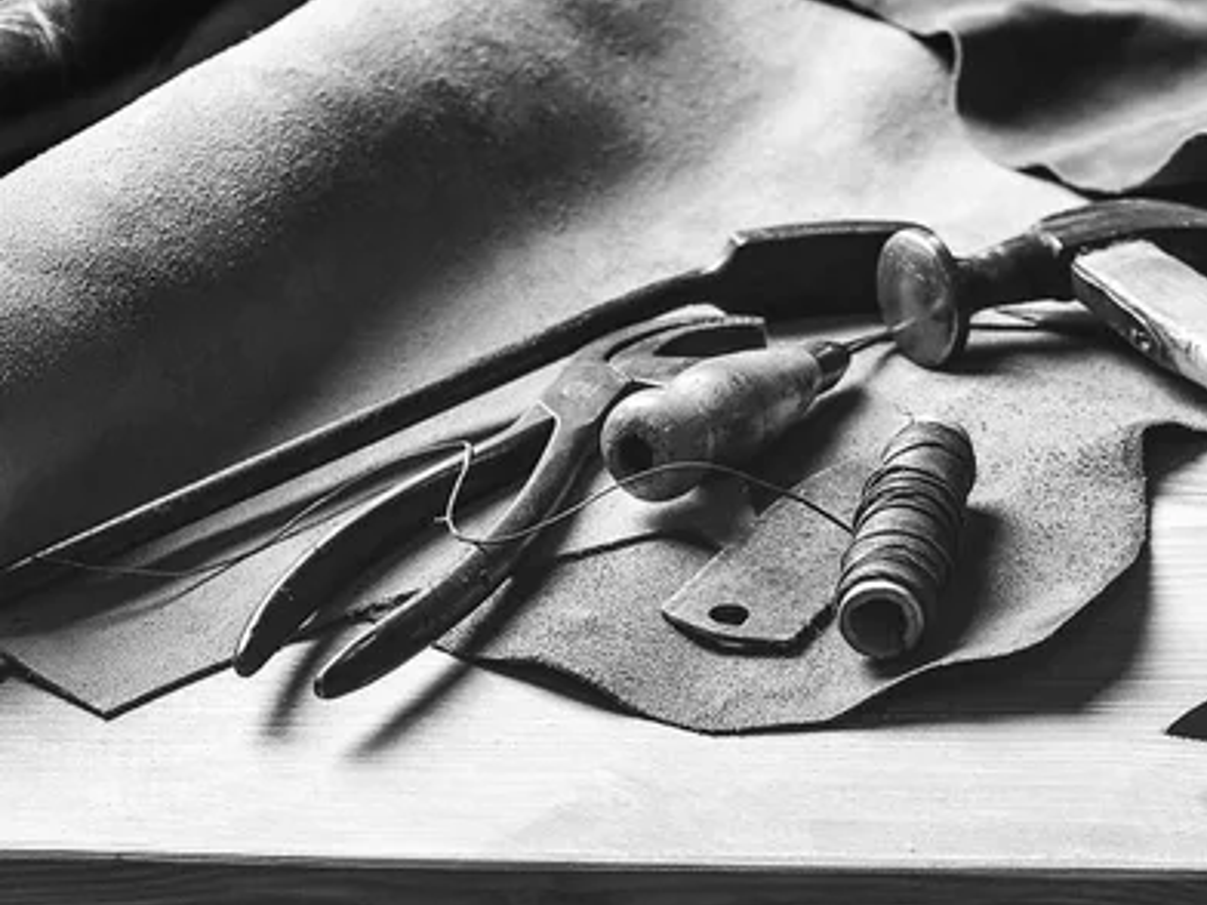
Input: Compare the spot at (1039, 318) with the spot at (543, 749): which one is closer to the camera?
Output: spot at (543, 749)
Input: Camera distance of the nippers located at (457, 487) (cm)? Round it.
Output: 106
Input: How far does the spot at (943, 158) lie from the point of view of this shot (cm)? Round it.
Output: 135
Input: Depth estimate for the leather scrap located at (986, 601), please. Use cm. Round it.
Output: 103
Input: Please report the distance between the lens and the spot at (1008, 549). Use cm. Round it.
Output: 105
